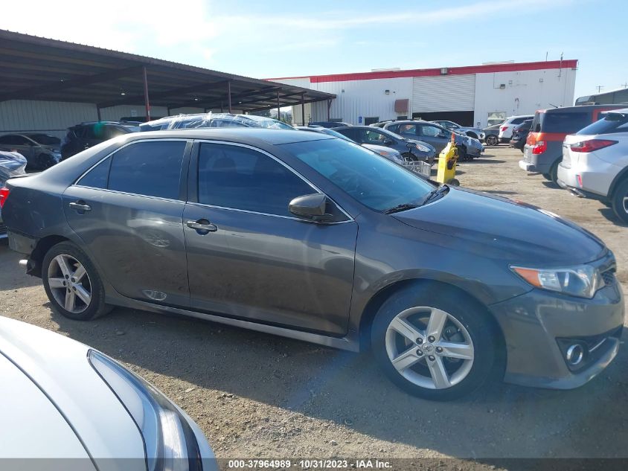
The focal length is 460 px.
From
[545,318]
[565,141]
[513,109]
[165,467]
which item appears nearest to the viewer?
[165,467]

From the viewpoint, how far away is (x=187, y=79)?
2226 cm

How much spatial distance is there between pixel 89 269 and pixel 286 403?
207cm

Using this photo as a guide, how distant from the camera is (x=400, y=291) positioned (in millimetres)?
2739

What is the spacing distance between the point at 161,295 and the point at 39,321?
134 centimetres

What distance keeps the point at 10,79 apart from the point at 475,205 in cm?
2209

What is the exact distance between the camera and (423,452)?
7.90 feet

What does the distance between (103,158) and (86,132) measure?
14058mm

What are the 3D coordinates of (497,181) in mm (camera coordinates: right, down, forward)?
(4910, -1435, 12426)

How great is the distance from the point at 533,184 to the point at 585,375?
412 inches

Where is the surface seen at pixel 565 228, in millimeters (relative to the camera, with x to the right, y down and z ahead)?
(1652, -49, 3044)

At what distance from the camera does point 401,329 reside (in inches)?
108

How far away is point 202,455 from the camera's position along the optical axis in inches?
65.0

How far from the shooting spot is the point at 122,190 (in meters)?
3.64

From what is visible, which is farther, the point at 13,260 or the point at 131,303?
the point at 13,260

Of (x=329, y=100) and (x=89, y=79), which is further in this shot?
(x=329, y=100)

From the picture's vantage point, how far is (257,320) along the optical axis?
10.4 ft

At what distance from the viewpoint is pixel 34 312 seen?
425 cm

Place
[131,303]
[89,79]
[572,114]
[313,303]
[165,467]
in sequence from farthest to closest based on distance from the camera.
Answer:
[89,79] → [572,114] → [131,303] → [313,303] → [165,467]

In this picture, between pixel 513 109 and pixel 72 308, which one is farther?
pixel 513 109

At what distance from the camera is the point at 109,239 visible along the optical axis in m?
3.60

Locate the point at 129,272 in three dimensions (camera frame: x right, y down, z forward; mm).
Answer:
(-1435, 289, 3600)

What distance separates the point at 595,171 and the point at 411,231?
582 cm
